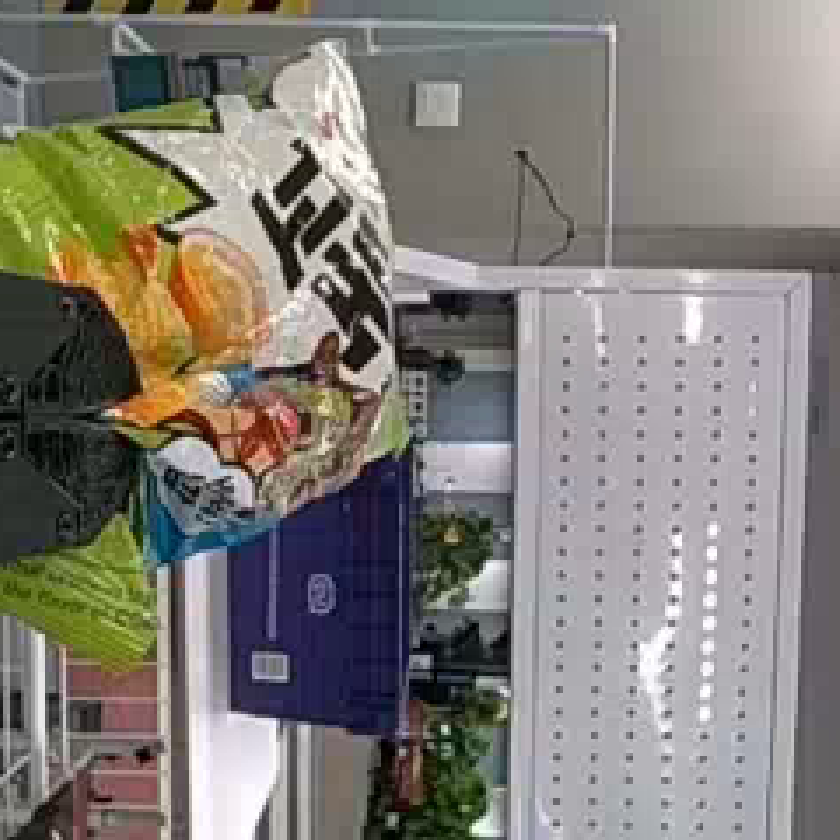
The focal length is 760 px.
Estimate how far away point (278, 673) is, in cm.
140.3
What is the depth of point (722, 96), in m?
2.028
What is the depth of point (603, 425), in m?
0.500
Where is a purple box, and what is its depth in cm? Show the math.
Pixel: (320, 575)
Opposite edges: (232, 596), (407, 596)
Size in the image = 407 - 232 = 175 px
Real size: about 32.8 cm
Depth = focal length * real size / size in the image = 760 * 32.8 / 175 = 142.4 cm
